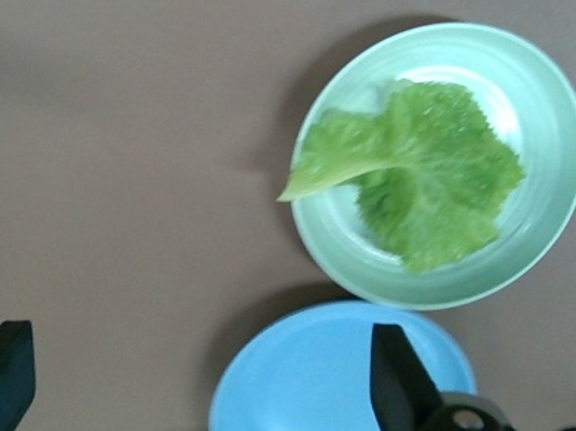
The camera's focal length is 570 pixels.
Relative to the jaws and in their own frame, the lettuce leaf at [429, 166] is 13.6 cm to the right, 2.6 cm up and 21.7 cm forward.
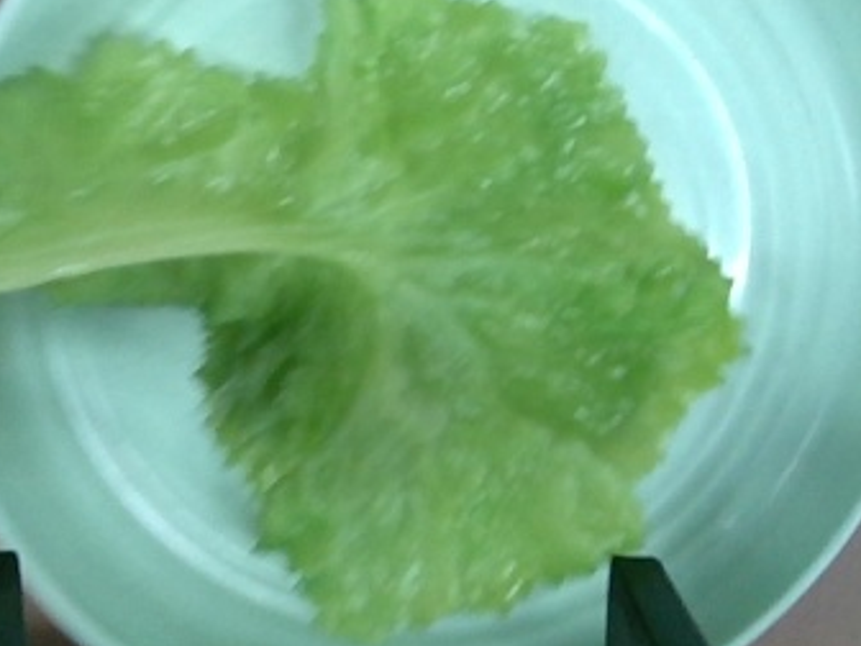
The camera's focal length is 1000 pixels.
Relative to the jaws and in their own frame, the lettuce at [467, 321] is 2.8 cm to the right, 4.3 cm up and 3.5 cm forward.
